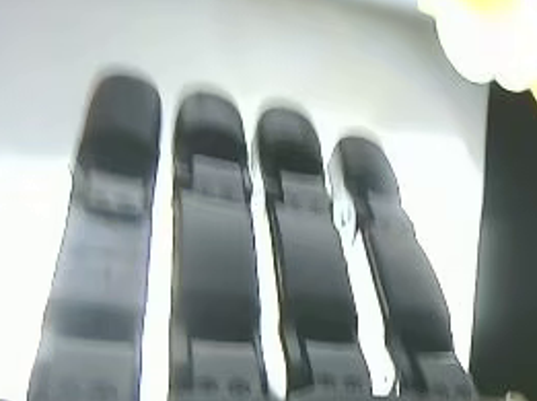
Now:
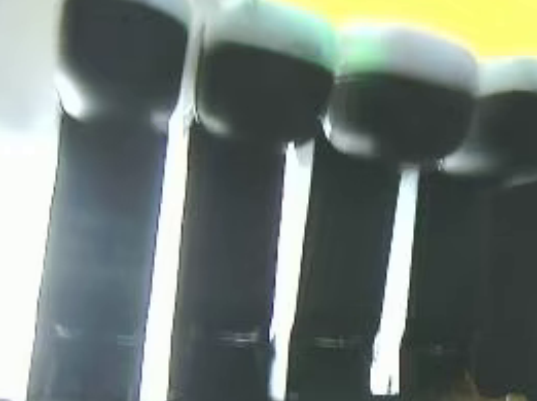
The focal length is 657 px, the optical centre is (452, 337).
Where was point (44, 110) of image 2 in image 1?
hidden
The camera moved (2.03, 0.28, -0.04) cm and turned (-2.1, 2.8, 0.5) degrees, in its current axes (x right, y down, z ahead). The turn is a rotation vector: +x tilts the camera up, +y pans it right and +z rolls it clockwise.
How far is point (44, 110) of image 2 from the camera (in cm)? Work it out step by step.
In image 1: hidden, so can't triangulate
Depth ≈ 36.3 cm
